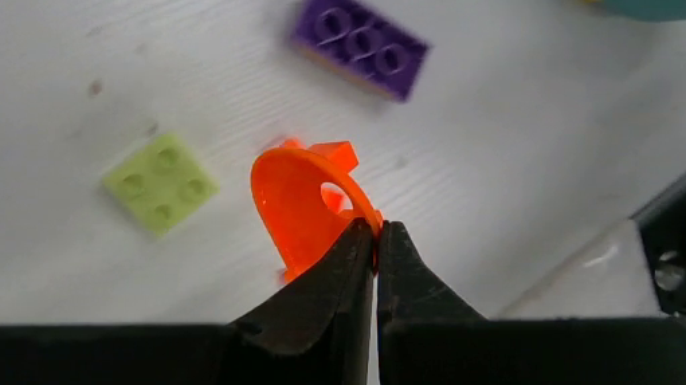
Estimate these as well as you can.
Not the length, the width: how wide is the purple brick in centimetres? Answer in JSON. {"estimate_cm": 3.1}
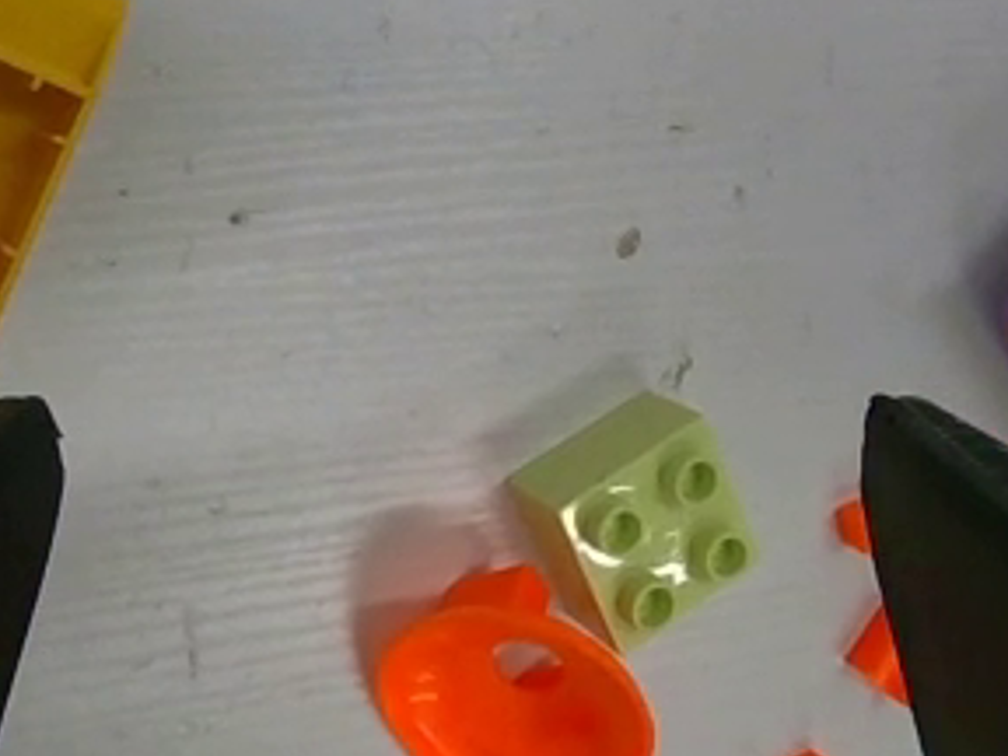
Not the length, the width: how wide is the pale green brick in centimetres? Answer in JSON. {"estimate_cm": 3.3}
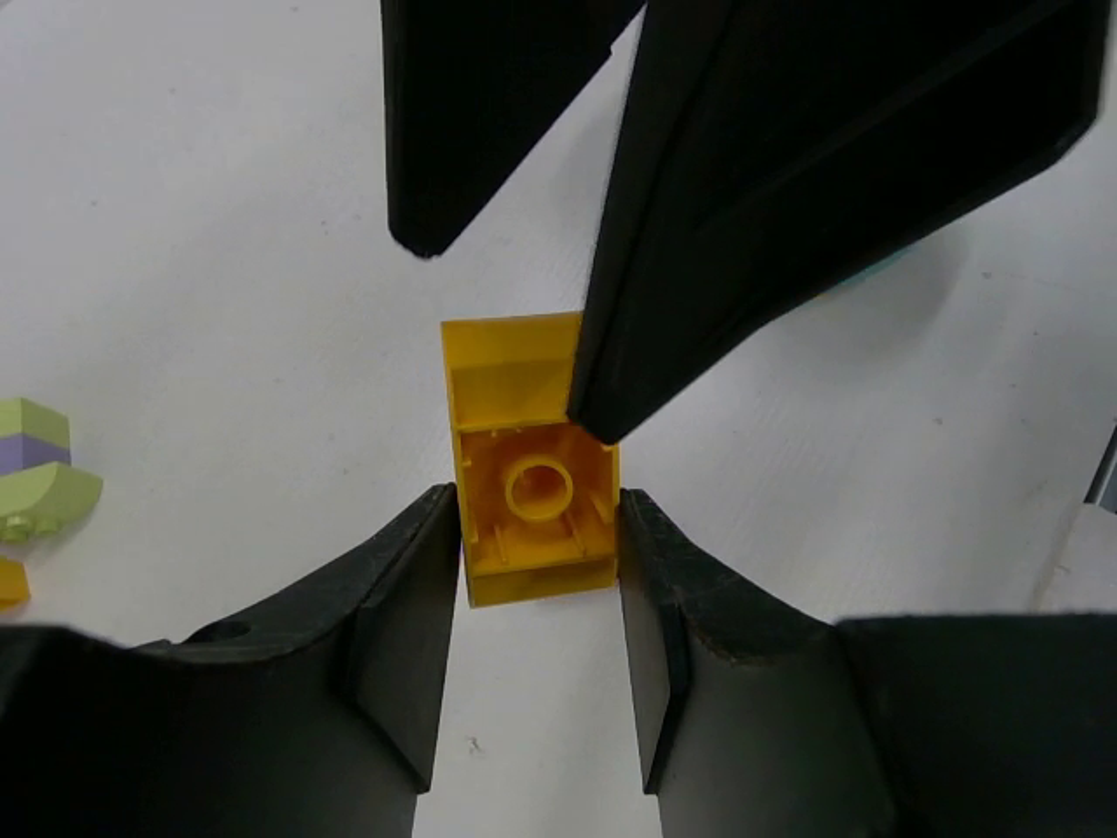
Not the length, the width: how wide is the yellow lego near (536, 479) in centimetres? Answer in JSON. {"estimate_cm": 3.1}
